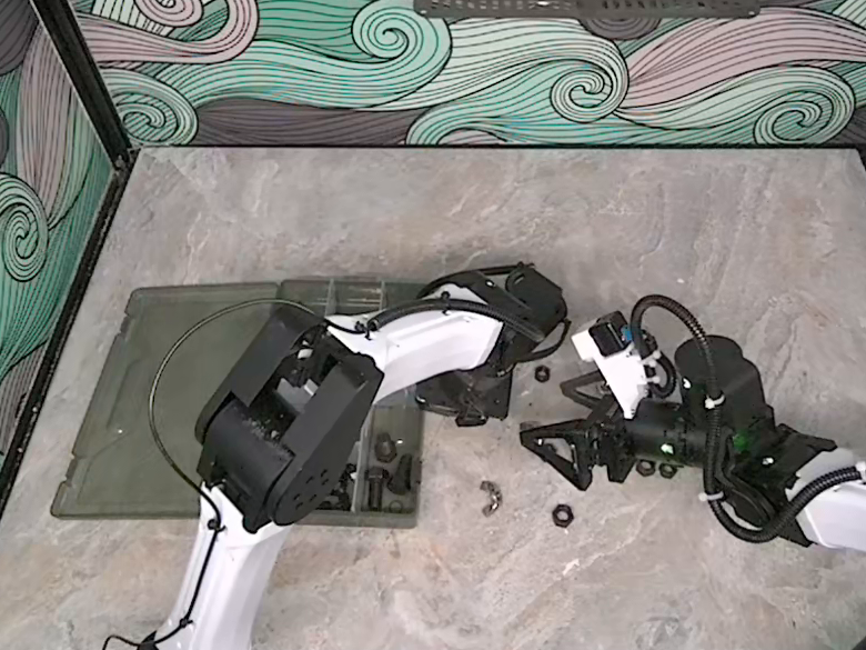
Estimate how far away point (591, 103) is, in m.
1.23
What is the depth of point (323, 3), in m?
1.10
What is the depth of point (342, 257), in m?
1.11
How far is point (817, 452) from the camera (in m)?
0.64
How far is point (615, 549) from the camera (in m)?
0.86
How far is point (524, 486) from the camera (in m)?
0.90
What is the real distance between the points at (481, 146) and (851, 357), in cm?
59.2
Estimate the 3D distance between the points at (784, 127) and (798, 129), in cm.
2.6
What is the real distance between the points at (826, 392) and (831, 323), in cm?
10.3
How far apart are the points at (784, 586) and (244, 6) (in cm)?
95.1
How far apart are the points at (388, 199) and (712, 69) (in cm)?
50.9
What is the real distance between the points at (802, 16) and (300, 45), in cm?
69.9
